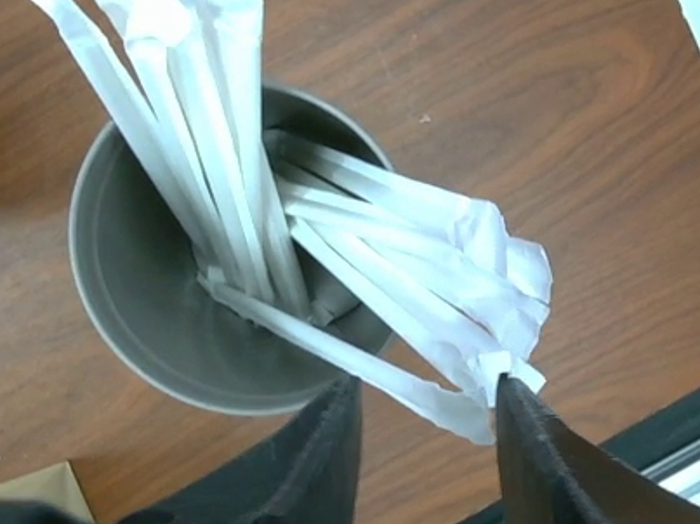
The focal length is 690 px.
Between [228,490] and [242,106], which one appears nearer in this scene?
[228,490]

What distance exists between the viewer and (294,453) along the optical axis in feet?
0.324

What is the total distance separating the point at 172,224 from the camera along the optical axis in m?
0.315

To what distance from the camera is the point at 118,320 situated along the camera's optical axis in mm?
230

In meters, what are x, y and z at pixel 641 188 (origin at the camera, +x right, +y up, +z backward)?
(0.162, 0.041, -0.366)

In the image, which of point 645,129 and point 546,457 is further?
point 645,129

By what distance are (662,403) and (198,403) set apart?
0.915 feet

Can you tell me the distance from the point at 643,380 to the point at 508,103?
0.575ft

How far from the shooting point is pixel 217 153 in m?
0.211

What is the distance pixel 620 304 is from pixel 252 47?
27.7cm

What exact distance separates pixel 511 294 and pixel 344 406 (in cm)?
5.7

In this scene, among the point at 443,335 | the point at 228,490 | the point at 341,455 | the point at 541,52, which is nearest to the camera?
the point at 228,490

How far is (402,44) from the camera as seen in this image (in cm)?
36.2

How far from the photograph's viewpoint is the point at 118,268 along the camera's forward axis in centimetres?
24.5

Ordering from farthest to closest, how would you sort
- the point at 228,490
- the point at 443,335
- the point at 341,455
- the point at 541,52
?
the point at 541,52
the point at 443,335
the point at 341,455
the point at 228,490

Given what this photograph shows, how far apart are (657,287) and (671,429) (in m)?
0.089

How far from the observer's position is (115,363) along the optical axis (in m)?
0.378

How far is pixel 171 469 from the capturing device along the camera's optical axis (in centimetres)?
38.1

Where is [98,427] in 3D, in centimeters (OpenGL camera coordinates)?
(-13.5, -9.0, -38.0)

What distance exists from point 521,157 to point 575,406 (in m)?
0.145

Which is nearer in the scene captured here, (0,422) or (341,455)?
(341,455)

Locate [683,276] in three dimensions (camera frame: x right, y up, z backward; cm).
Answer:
(18.9, -0.8, -36.9)

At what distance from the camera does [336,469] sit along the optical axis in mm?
107
